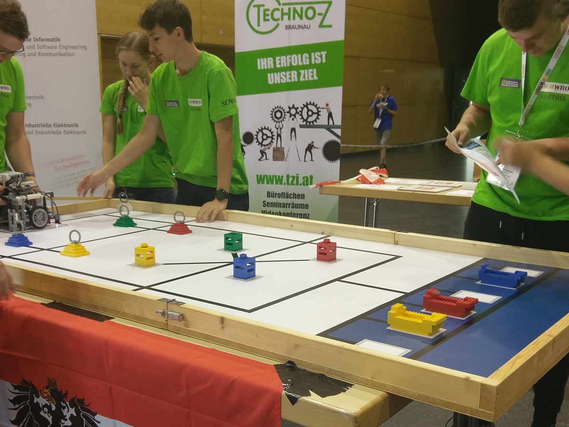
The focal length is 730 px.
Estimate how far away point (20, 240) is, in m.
2.70
